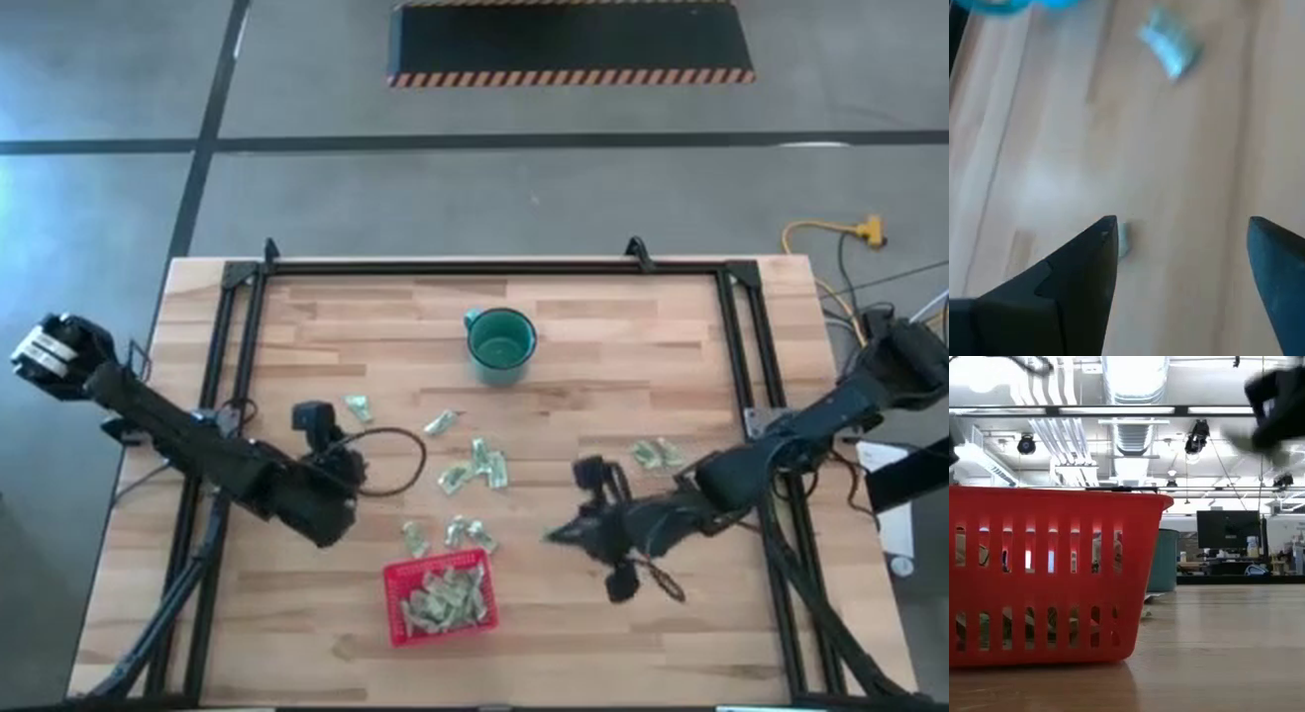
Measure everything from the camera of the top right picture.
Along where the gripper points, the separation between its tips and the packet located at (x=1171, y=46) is 119 mm.
